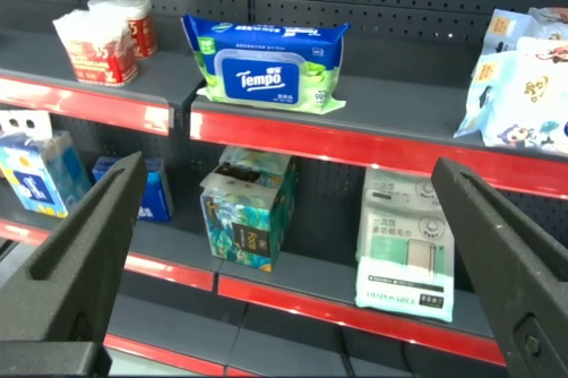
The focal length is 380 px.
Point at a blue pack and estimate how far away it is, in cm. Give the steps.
Location: (268, 65)
Edges: (261, 107), (265, 25)
Apparent size = sqrt((265 - 261)^2 + (107 - 25)^2) = 82 px
Actual size: about 9.6 cm
Distance = focal length * actual size / apparent size = 380 * 9.6 / 82 = 44.5 cm
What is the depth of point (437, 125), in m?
0.460
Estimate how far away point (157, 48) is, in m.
0.608
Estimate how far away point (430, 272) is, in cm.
69.6
